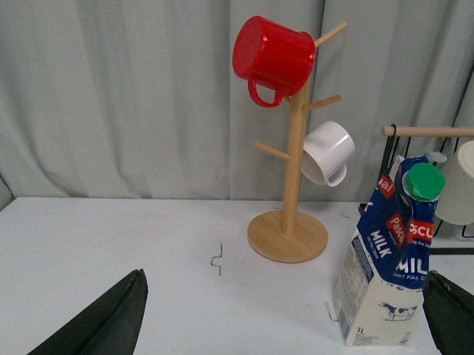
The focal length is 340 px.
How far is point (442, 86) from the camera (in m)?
0.488
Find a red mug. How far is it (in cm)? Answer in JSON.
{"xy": [273, 49], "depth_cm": 33.9}
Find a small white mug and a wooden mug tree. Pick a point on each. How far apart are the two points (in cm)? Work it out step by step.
Small white mug: pixel (327, 150), depth ~ 45.4 cm
Wooden mug tree: pixel (292, 163), depth ~ 45.5 cm
Offset in the image plane ~ 5.1 cm
Depth offset = 45.5 - 45.4 = 0.1 cm
Distance = sqrt(offset in the image plane**2 + depth offset**2) = sqrt(5.1**2 + 0.1**2) = 5.1 cm
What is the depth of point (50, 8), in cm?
42.1
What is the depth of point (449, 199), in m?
0.450
